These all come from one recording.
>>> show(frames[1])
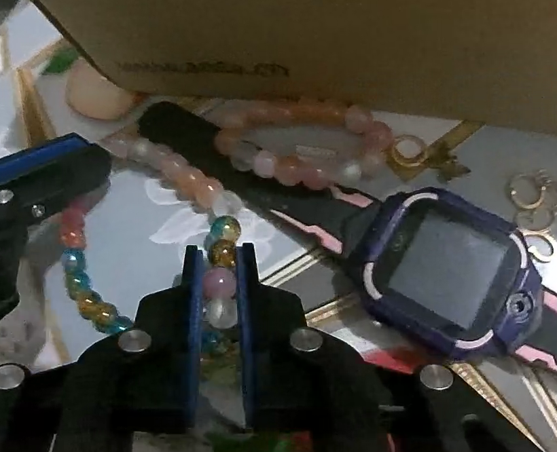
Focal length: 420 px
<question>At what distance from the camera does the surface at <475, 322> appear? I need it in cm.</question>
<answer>I'd say 10.6 centimeters.</answer>
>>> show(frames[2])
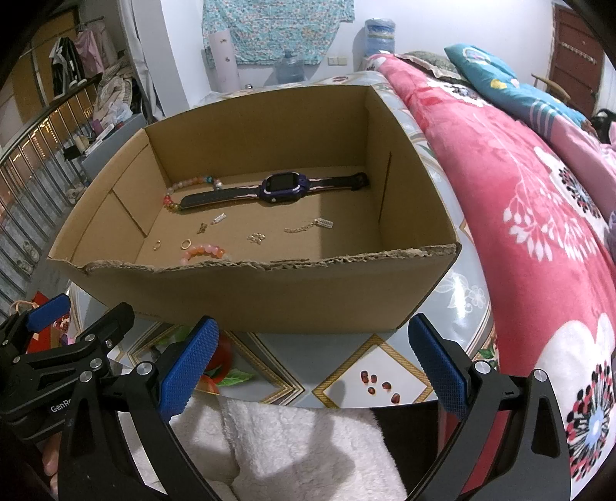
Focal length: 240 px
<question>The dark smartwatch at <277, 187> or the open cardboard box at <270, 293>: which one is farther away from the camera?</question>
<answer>It would be the dark smartwatch.</answer>
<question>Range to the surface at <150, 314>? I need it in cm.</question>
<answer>I'd say 16.8 centimeters.</answer>
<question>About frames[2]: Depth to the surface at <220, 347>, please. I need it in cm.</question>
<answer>It's roughly 17.6 centimeters from the lens.</answer>
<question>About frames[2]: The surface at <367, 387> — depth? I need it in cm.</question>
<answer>I'd estimate 15.3 centimeters.</answer>
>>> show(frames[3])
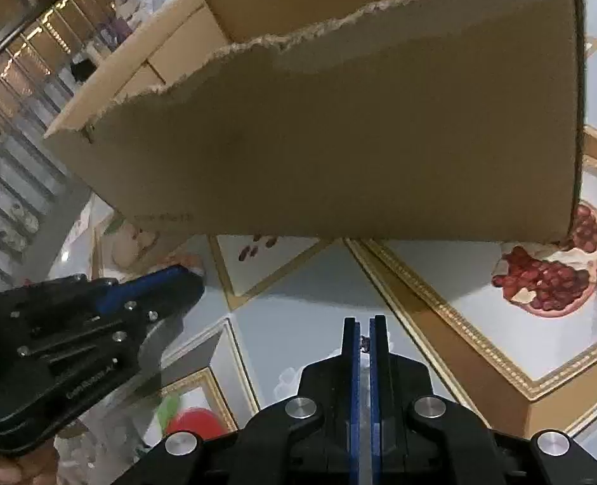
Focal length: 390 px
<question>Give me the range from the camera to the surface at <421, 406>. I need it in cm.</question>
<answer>Depth: 7.6 centimeters.</answer>
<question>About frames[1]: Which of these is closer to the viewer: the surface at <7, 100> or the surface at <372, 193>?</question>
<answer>The surface at <372, 193> is in front.</answer>
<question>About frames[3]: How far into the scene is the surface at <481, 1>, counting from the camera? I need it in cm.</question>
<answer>It's about 6.7 centimeters away.</answer>
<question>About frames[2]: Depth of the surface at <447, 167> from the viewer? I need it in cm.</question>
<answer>Roughly 29.2 centimeters from the viewpoint.</answer>
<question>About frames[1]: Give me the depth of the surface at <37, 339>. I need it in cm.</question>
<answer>That's 15.3 centimeters.</answer>
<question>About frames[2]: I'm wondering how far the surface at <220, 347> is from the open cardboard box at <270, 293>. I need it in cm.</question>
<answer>About 10.7 centimeters.</answer>
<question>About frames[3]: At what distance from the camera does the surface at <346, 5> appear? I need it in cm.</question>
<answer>Around 28.4 centimeters.</answer>
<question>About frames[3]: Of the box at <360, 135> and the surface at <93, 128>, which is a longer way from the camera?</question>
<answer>My answer is the surface at <93, 128>.</answer>
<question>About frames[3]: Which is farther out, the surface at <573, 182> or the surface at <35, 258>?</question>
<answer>Probably the surface at <35, 258>.</answer>
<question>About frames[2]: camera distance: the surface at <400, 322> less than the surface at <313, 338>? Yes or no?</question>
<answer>Yes</answer>
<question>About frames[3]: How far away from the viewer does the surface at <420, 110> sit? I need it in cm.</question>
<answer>Roughly 10.3 centimeters.</answer>
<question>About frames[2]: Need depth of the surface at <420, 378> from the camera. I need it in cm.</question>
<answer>Approximately 14.9 centimeters.</answer>
